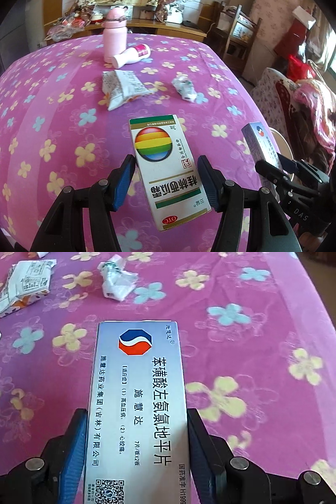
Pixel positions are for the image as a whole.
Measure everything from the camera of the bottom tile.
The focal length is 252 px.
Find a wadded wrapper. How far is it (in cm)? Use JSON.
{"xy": [117, 279], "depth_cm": 27.0}
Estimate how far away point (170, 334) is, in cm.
13.6
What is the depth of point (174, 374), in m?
0.120
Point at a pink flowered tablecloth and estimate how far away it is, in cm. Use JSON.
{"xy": [251, 316], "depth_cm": 24.0}
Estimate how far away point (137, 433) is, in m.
0.105
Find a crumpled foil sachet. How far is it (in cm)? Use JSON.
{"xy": [25, 287], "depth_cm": 28.2}
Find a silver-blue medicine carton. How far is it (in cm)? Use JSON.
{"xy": [139, 430], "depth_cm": 10.6}
